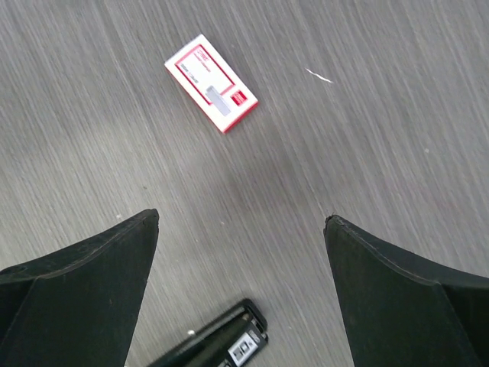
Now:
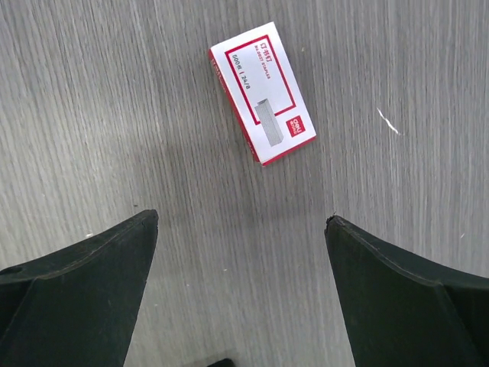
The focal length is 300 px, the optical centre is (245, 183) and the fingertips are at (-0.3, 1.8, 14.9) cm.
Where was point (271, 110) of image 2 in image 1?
[217, 92]
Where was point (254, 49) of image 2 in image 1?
[194, 55]
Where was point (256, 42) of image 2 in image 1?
[194, 51]
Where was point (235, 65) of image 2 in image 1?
[184, 70]
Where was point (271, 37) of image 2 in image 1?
[203, 44]
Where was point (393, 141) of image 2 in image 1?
[328, 89]
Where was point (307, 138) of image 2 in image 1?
[251, 104]
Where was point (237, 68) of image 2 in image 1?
[185, 72]
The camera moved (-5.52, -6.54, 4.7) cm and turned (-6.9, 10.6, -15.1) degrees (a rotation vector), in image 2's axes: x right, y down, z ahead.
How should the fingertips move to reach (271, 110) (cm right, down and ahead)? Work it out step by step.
Same point in image 1: (217, 92)
Lens distortion: small
Without the rotation = (217, 92) rotated by (6.9, -10.6, 15.1) degrees = (189, 36)
Disparity in x = 189 − 271 = -82 px
Pixels from centre = 189 − 245 = -56 px
Depth = (focal length × move right − pixels from centre × move ahead) ÷ disparity = (300 × (-5.52) − (-56) × 4.7) ÷ (-82) = (-1656 − (-263.2)) ÷ (-82) = -1392.8 ÷ (-82) = 17.0 cm
Right of the camera = (x − centre x) × depth ÷ focal length = (271 − 245) × 17.0 ÷ 300 = 1.5 cm
Down from the camera = (y − centre y) × depth ÷ focal length = (110 − 183) × 17.0 ÷ 300 = -4.1 cm
Offset = (right, down, depth) − fingertips = (1.5, -4.1, 17.0) − (-0.3, 1.8, 14.9) = (1.8, -5.9, 2.1) cm
If I closed now, would that point be between the fingertips? no
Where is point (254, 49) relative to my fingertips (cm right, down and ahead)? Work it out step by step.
Same point in image 1: (194, 55)
Lens distortion: small
Without the rotation = (194, 55) rotated by (6.9, -10.6, 15.1) degrees = (175, -14)
Disparity in x = 175 − 254 = -79 px
Pixels from centre = 175 − 245 = -70 px
Depth = (focal length × move right − pixels from centre × move ahead) ÷ disparity = (300 × (-5.52) − (-70) × 4.7) ÷ (-79) = (-1656 − (-329)) ÷ (-79) = -1327 ÷ (-79) = 16.8 cm
Right of the camera = (x − centre x) × depth ÷ focal length = (254 − 245) × 16.8 ÷ 300 = 0.5 cm
Down from the camera = (y − centre y) × depth ÷ focal length = (49 − 183) × 16.8 ÷ 300 = -7.5 cm
Offset = (right, down, depth) − fingertips = (0.5, -7.5, 16.8) − (-0.3, 1.8, 14.9) = (0.8, -9.3, 1.9) cm
If I closed now, would that point be between the fingertips? no
